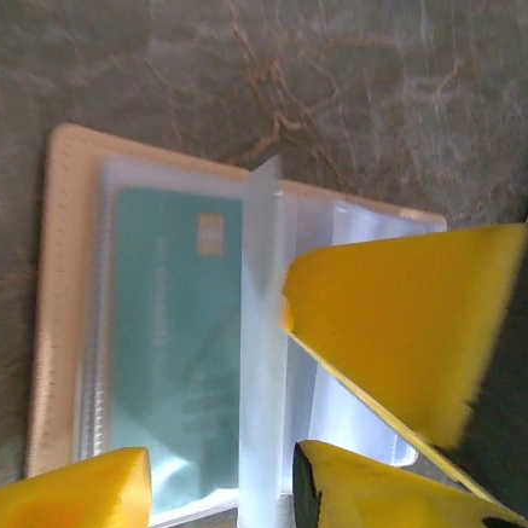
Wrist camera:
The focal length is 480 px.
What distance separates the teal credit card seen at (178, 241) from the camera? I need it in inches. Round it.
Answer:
about 5 inches
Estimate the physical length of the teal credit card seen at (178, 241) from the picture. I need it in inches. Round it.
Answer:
about 4 inches
